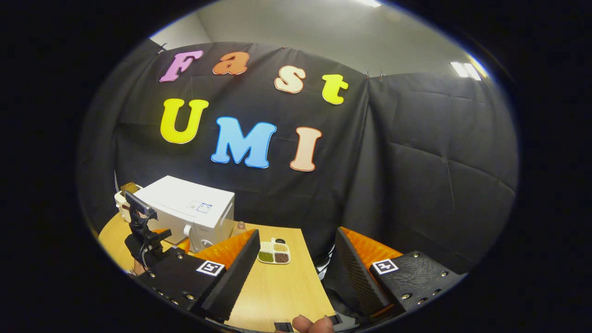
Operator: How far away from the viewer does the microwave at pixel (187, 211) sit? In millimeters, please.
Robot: 404
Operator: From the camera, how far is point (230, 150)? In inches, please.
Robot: 29.3
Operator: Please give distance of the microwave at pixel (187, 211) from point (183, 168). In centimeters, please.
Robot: 43.7
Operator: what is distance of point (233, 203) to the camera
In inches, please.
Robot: 25.0
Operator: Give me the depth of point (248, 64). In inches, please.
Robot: 26.2
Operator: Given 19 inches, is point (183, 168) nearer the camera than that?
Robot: No.
